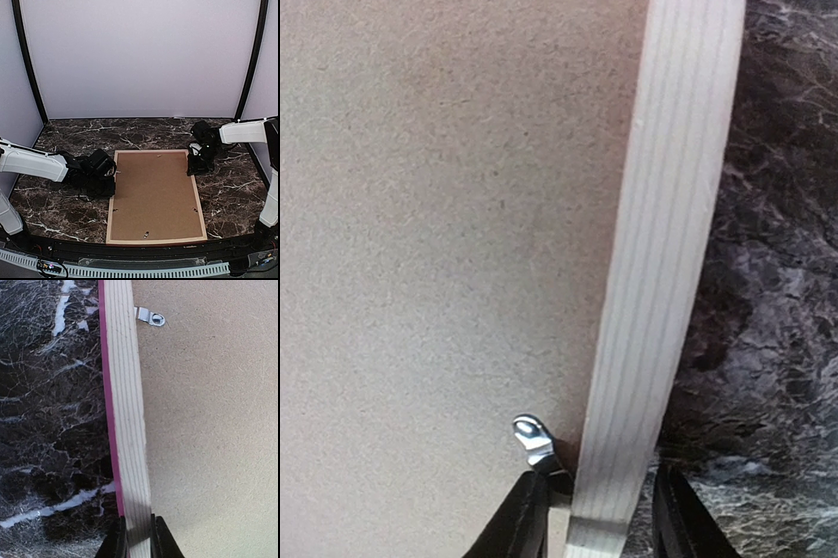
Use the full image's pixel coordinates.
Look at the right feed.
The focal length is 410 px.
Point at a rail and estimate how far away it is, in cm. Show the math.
Position in the image: (665, 231)
Opposite edges: (609, 271), (697, 285)
Apparent size = √((697 - 609)² + (285 - 271)²) = 89 px
Physical size ≈ 1.6 cm
Depth = focal length × physical size / apparent size = 410 × 1.6 / 89 = 7.4 cm
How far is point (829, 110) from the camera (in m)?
0.067
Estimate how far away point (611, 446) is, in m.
0.084
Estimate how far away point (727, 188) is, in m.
0.076
